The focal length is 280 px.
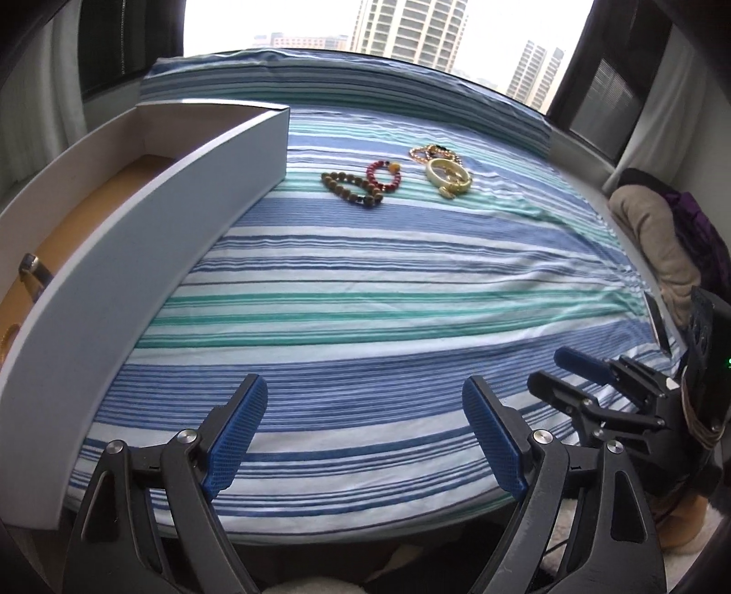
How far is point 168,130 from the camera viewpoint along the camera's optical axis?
0.972ft

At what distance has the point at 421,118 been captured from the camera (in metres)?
0.592

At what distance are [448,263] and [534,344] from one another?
12.7cm

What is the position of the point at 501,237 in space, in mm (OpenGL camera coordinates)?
(189, 90, -343)

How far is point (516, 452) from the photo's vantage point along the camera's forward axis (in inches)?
2.66

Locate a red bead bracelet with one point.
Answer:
[384, 176]

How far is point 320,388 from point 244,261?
138 mm

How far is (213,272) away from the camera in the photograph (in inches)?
9.08

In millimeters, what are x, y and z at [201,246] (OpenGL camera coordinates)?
(-150, 53, -229)

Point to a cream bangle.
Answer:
(448, 176)

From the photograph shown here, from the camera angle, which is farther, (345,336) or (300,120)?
(300,120)

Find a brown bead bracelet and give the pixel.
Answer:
(350,188)

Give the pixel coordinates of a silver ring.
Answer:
[32,267]

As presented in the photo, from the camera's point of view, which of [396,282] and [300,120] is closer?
[396,282]

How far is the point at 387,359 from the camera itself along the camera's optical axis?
0.705 ft

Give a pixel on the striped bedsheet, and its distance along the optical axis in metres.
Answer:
(366, 283), 0.255 metres

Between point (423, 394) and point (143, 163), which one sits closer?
point (423, 394)

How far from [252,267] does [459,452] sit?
233mm

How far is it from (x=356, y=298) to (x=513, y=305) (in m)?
0.172

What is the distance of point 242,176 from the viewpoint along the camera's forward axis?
243mm

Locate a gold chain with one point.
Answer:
[432, 153]

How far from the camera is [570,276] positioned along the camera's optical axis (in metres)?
0.335

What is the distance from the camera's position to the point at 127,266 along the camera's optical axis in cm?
14.5
